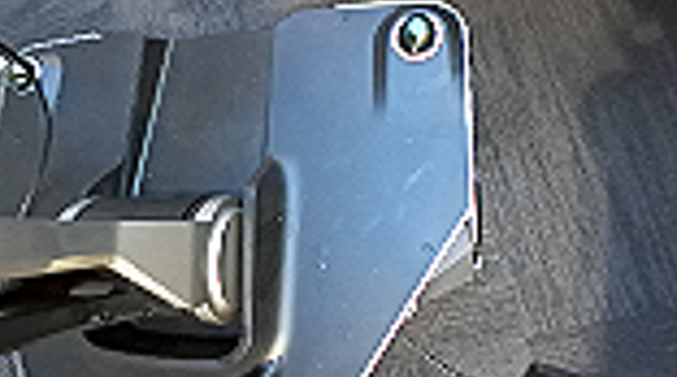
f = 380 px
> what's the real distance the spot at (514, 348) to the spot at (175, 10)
Around 93.4 centimetres.
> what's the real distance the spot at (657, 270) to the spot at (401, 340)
Around 43.0 centimetres.
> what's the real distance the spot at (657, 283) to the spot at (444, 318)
Around 34.0 centimetres.
